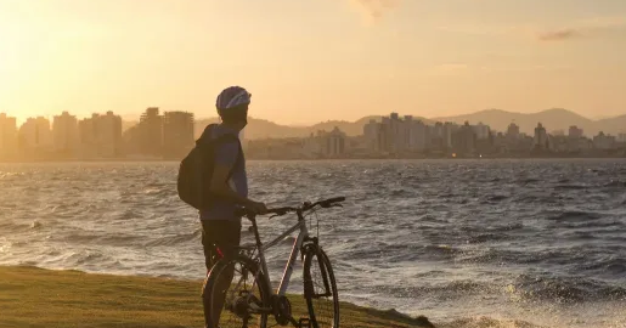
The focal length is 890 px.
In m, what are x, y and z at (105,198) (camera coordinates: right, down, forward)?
(-16.67, 2.78, 71.34)

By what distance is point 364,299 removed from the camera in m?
19.1

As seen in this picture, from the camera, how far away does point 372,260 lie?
1069 inches

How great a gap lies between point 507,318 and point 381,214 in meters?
33.2

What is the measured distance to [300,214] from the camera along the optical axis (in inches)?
328

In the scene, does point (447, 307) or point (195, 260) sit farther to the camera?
point (195, 260)

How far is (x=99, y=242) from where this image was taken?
109ft

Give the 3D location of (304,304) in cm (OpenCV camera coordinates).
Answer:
(-13, 219, 1386)

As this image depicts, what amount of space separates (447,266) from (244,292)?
18.3m

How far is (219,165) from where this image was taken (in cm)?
750

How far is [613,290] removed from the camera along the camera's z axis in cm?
2129

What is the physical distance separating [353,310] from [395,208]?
141ft

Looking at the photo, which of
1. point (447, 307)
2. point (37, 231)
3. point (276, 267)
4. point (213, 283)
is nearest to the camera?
point (213, 283)

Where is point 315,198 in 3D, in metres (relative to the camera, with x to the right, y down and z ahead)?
(0.19, 2.65, 67.97)

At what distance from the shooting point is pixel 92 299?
12.3m

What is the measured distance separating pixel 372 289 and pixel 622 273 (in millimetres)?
8714

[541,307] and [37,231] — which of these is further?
[37,231]

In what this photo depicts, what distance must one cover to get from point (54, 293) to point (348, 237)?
74.5 feet

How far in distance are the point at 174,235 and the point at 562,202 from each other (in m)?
36.3

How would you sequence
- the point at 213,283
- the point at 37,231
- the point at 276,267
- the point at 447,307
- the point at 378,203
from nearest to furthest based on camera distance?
the point at 213,283 → the point at 447,307 → the point at 276,267 → the point at 37,231 → the point at 378,203

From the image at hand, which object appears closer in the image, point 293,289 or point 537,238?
point 293,289

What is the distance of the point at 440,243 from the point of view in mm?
32765

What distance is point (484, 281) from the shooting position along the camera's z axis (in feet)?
72.4
